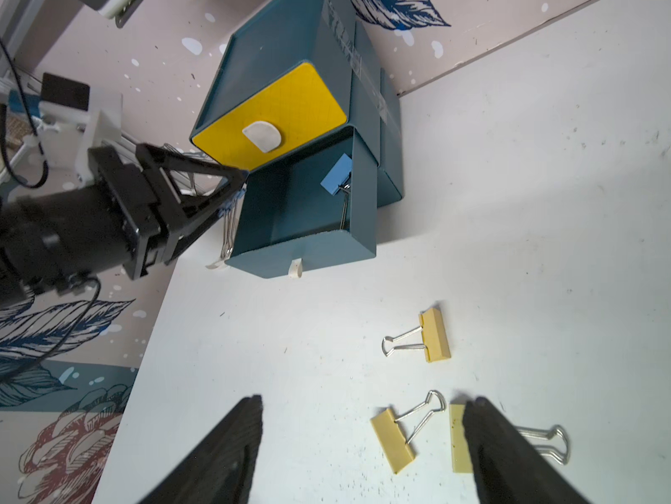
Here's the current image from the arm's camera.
I'm trying to figure out if the spot at (446, 279) or the spot at (37, 440) is closer to the camera. Which? Reply in plain English. When the spot at (446, 279) and the spot at (37, 440) are compared by distance to the camera, the closer is the spot at (446, 279).
Report the depth value at the spot at (188, 434). Reply in plain English. The spot at (188, 434) sits 48.8 centimetres from the camera.
Give the depth of the spot at (310, 370) relative to the camera. Reply in plain English. Looking through the camera, the spot at (310, 370) is about 39.8 centimetres away.
distance camera the spot at (283, 82)
Reply in plain English. Looking through the camera, the spot at (283, 82) is about 27.9 centimetres away.
How far does the spot at (545, 414) lie from the point of view of this shot? Reply in plain English. The spot at (545, 414) sits 23.5 centimetres from the camera.
